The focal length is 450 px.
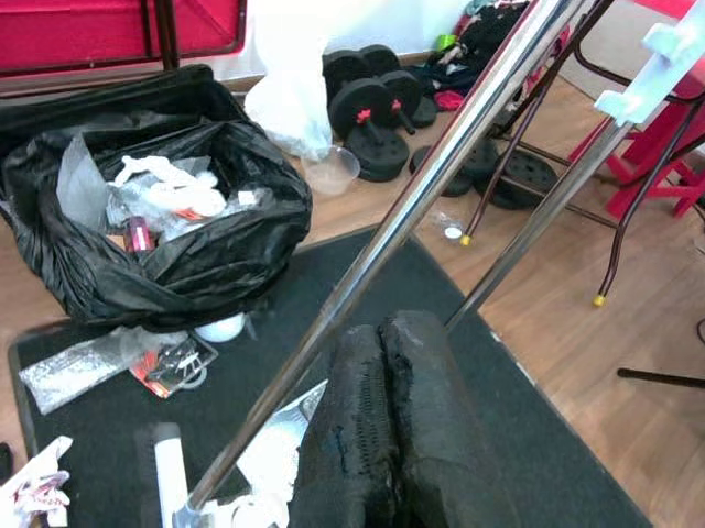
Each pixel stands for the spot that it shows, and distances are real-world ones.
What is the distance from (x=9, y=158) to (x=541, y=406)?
3.639ft

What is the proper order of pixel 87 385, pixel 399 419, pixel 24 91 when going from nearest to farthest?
pixel 399 419
pixel 87 385
pixel 24 91

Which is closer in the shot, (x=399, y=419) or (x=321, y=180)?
(x=399, y=419)

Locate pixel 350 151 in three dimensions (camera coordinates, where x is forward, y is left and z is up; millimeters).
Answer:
(1297, 24, 316)

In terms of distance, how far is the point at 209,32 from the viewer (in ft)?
3.686

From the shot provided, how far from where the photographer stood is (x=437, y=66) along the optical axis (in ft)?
5.654

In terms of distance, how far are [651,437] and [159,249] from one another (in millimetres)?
1090

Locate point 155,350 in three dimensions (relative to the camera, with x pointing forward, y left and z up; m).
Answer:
(0.812, 0.371, -0.166)

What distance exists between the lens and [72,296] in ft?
2.126

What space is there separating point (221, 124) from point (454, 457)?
930 millimetres

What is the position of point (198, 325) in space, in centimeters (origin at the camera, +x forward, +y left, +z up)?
(80.4, 28.9, -11.8)

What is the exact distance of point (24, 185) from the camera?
71.4 centimetres

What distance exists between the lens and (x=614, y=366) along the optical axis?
3.579ft

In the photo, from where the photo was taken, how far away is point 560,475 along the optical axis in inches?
34.63

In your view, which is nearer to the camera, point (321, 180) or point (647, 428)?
point (647, 428)

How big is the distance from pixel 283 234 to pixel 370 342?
0.810 m

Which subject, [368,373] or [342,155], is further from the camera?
[342,155]

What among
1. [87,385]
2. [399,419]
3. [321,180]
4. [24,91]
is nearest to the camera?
[399,419]

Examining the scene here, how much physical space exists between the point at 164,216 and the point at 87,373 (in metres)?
0.306

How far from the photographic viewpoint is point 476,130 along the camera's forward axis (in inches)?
7.22

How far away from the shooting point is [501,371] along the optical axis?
1001 mm

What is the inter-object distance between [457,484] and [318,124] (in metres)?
1.261

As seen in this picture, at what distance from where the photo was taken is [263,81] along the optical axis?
1224 mm
